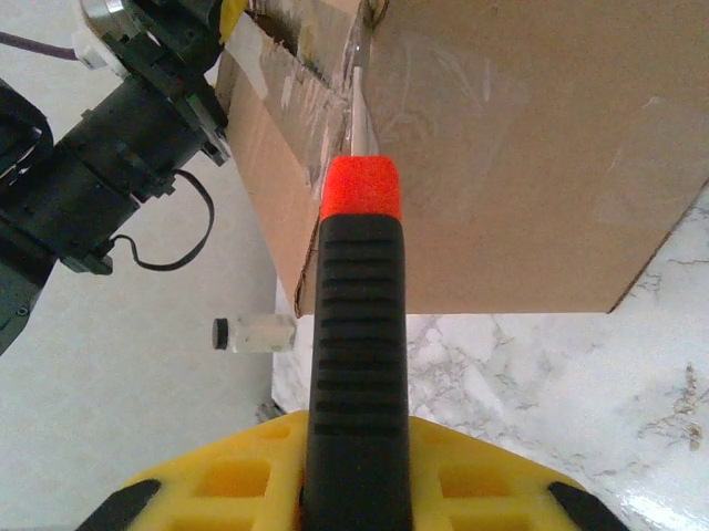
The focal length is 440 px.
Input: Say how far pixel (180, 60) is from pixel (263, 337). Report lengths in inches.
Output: approximately 16.6 in
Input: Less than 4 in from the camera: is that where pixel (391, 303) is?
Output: yes
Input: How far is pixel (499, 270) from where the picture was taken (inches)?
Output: approximately 6.4 in
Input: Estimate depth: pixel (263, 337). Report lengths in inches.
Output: approximately 23.3 in
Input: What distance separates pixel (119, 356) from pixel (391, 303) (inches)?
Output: approximately 27.5 in
